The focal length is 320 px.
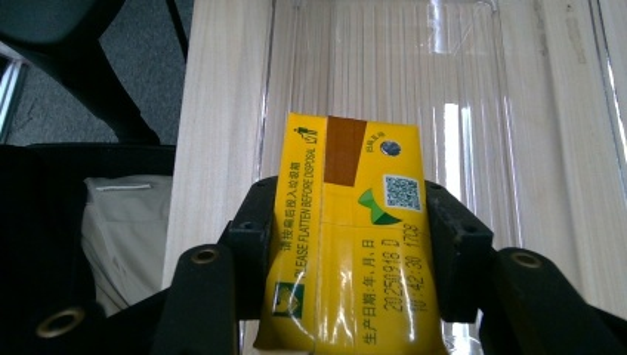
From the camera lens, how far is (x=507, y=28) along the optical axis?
240 mm

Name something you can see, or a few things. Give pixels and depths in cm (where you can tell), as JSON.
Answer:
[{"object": "yellow drink carton", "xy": [348, 244], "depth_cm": 6.7}, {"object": "wooden table", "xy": [213, 95], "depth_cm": 23.1}, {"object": "clear plastic tray", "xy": [472, 111]}]

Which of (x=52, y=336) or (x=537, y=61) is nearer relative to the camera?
(x=52, y=336)

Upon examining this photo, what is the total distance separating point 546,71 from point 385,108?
121 mm

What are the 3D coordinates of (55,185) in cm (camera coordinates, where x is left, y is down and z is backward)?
(25.3, 0.8, -31.3)

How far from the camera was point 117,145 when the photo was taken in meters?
0.42

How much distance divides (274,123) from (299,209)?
0.534ft

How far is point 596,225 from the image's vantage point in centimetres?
20.2

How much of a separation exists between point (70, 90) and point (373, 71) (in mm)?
335

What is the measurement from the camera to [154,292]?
27.9 centimetres

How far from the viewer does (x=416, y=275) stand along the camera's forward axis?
65mm

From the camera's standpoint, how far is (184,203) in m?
0.21

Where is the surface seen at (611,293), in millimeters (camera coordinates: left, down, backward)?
(-178, 70, -191)

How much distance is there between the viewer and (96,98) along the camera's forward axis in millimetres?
361

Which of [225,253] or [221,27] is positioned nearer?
[225,253]

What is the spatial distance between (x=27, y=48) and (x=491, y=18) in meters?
0.32

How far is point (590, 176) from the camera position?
0.689 feet

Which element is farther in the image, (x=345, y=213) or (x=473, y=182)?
(x=473, y=182)
